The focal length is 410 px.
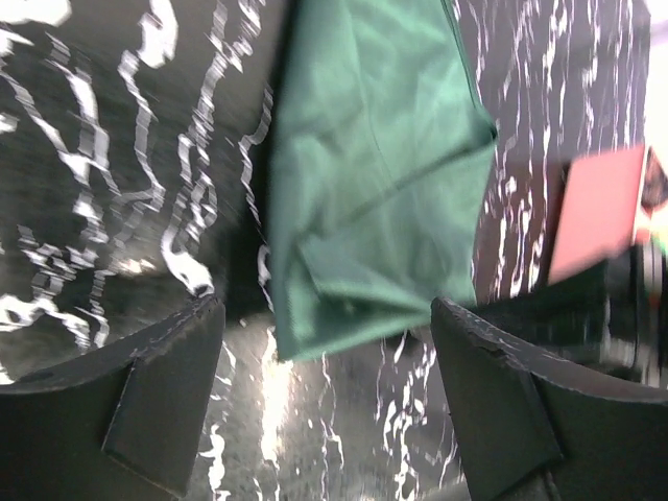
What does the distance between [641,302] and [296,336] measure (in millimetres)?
150

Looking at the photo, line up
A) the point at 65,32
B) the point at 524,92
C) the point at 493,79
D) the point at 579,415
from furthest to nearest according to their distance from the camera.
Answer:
the point at 524,92 > the point at 493,79 > the point at 65,32 > the point at 579,415

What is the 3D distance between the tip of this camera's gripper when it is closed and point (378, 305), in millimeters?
77

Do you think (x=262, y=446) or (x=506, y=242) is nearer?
(x=262, y=446)

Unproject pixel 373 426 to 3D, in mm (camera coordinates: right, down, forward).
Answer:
(28, 128, 302)

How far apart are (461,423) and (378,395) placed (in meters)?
0.195

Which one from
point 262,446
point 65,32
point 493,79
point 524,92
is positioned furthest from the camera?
point 524,92

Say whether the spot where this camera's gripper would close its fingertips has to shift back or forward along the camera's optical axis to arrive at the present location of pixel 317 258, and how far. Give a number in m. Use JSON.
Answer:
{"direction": "forward", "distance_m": 0.065}

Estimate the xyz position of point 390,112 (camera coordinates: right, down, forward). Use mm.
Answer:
(41, -106, 302)

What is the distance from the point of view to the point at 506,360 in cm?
9.0

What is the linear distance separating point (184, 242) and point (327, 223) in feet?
0.294

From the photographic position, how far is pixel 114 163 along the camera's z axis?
19.0cm

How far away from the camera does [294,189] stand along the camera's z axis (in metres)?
0.237

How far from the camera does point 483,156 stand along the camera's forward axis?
1.220 feet

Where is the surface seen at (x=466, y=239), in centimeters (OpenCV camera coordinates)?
(11.3, -1.3, 35.4)

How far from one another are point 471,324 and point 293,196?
0.145 metres

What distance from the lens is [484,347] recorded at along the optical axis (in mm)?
101

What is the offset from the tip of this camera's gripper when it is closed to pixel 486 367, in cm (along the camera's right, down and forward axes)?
(3.9, 0.9, -5.0)

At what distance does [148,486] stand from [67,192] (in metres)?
0.144

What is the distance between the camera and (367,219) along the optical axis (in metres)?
0.287

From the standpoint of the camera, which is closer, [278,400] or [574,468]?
[574,468]

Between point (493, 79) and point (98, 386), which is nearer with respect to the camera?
point (98, 386)

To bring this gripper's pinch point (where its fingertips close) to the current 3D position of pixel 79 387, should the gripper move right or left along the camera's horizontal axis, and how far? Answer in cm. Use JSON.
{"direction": "left", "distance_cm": 3.9}

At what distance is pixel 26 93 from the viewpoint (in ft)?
0.553

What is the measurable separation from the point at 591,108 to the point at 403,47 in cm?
39.3

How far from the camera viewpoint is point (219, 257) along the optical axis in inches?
8.82

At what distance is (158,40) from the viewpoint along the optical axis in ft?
0.659
